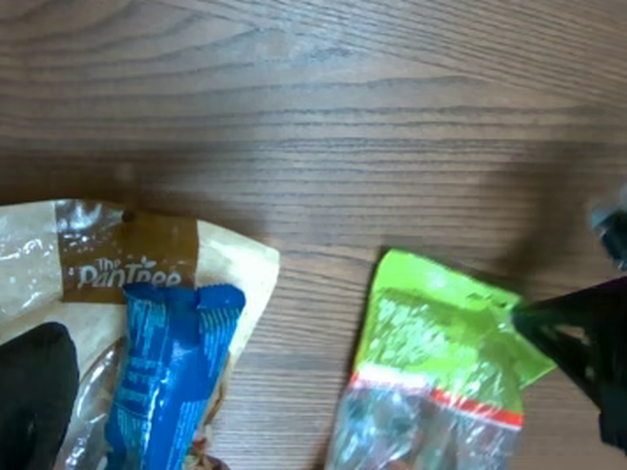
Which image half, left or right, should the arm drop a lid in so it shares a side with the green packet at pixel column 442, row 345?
right
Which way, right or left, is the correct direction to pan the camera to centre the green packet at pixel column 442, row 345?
right
